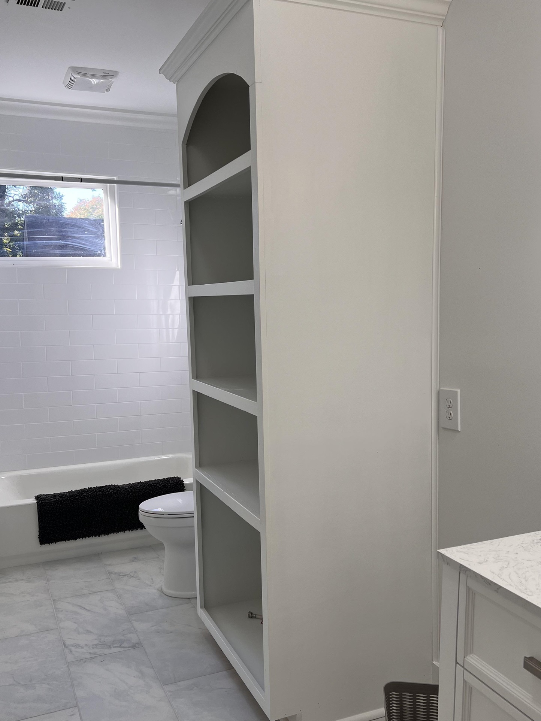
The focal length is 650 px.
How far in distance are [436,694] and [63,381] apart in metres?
3.06

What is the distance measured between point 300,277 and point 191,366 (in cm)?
87

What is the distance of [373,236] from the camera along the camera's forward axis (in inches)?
76.7

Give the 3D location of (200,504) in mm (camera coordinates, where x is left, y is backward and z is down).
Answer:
(282, -2607, 580)

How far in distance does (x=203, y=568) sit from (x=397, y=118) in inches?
72.0

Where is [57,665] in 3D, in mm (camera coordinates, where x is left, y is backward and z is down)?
(813, -2441, 1165)

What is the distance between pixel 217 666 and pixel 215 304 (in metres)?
1.40

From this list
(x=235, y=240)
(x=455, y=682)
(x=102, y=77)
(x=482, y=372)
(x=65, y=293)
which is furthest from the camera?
(x=65, y=293)

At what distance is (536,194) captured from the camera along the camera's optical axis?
5.53ft

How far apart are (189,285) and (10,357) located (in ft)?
6.48

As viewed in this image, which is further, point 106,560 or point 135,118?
point 135,118

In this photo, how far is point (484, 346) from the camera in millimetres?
1881

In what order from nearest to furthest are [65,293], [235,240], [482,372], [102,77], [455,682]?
[455,682]
[482,372]
[235,240]
[102,77]
[65,293]

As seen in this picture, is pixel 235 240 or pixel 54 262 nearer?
pixel 235 240

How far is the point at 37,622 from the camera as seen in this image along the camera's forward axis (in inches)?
110

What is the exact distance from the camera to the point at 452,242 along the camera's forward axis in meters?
1.98

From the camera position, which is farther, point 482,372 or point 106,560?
point 106,560

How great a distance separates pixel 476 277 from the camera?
1.90 metres

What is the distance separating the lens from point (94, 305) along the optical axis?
4.22m

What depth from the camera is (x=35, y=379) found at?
4067 mm

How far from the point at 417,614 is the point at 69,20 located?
270cm

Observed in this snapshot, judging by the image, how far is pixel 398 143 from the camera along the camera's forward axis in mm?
1962

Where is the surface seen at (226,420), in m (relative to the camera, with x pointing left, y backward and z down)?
(0.18, -2.67, 0.25)
